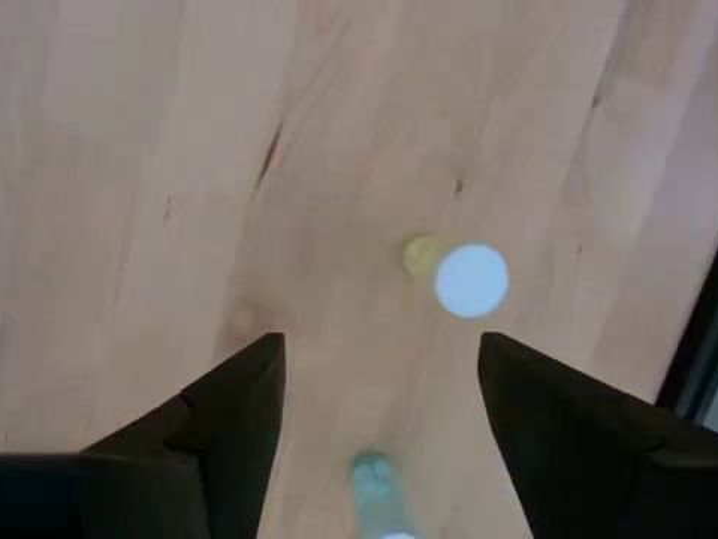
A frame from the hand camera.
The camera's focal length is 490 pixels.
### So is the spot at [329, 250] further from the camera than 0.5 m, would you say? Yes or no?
no

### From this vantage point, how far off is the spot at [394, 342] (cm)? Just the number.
24.1

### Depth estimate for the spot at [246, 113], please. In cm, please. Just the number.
21.2

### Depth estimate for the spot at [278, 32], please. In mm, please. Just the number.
209

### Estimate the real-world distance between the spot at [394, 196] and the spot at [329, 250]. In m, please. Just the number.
0.039

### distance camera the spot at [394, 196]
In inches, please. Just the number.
9.0

